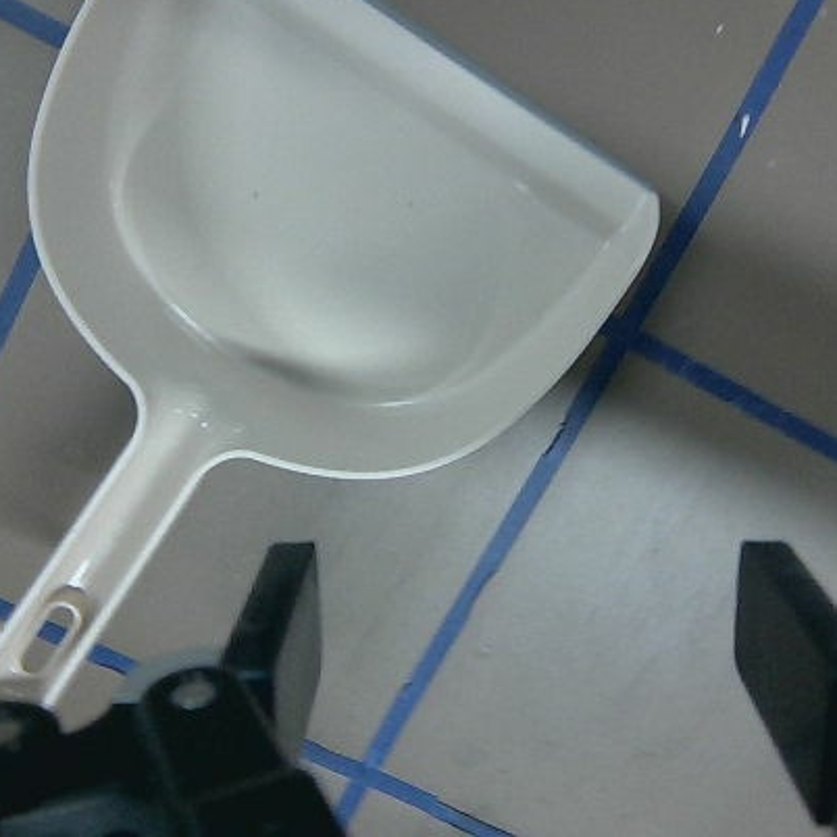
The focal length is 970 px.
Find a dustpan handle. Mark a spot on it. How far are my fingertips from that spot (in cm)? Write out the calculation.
Where the fingertips would meet: at (533, 571), depth: about 15.9 cm
Dustpan handle: at (123, 523), depth: about 35.0 cm
Forward = object depth - fingertip depth = 35.0 - 15.9 = 19.1 cm
Right of the fingertips: about -13.3 cm
Down from the fingertips: about 2.9 cm
Distance = sqrt(forward^2 + right^2 + down^2) = sqrt(19.1^2 + (-13.3)^2 + 2.9^2) = 23.5 cm
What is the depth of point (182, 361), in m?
0.378
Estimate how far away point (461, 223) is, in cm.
40.7
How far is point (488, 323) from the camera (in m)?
0.416
